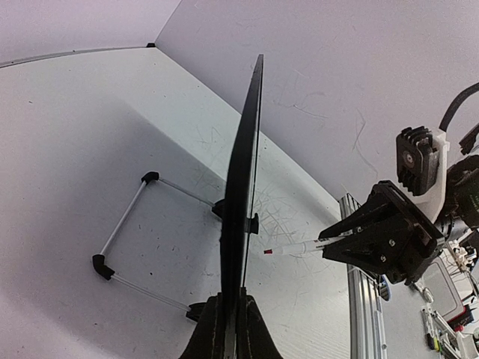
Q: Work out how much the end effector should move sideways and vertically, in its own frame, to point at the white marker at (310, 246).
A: Go 2.5 inches to the right and 2.1 inches down.
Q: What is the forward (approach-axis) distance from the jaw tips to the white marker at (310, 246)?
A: 3.7 inches in the pointing direction.
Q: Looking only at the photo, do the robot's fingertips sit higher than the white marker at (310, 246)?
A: No.
